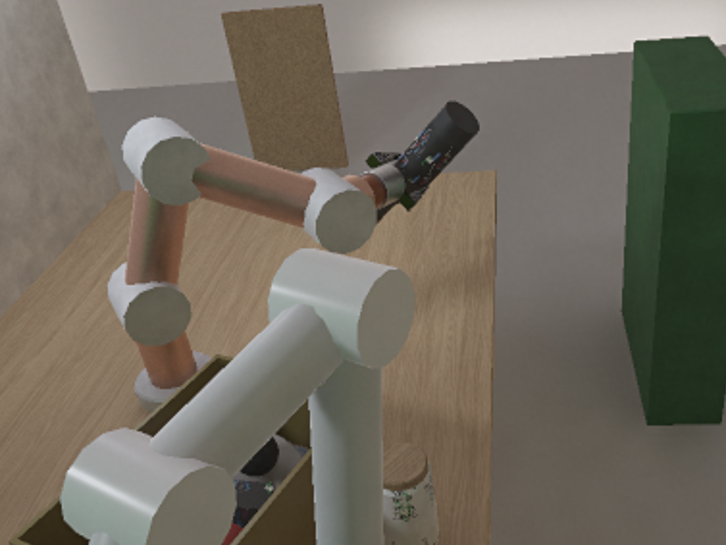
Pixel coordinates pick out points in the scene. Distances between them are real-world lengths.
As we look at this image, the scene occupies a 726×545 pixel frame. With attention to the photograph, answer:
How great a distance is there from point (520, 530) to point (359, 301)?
4.721ft

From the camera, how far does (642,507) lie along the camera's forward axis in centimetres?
183.5

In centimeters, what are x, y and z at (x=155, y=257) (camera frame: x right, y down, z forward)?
(-32.6, -2.4, 125.4)

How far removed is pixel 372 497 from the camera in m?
0.68

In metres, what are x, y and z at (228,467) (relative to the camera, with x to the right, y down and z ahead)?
(-0.097, 0.141, 0.566)

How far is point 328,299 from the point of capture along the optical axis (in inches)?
23.65

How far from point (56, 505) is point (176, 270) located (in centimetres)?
43.3

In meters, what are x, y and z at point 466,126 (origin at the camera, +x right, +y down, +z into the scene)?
(0.185, -0.258, 1.365)

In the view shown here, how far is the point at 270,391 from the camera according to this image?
1.901ft

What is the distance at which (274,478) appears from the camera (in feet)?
3.59

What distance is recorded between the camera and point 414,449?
3.252ft

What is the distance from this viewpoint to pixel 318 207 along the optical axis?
1.20 m

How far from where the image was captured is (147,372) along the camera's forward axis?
54.08 inches

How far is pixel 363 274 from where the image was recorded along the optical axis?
0.60m
